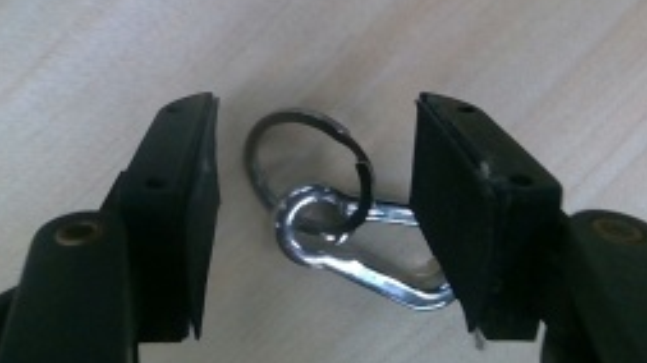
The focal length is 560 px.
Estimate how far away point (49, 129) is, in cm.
12.3
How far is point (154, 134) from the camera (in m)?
0.086
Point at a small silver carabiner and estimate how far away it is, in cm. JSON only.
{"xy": [310, 236], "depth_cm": 12.6}
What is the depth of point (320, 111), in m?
0.128
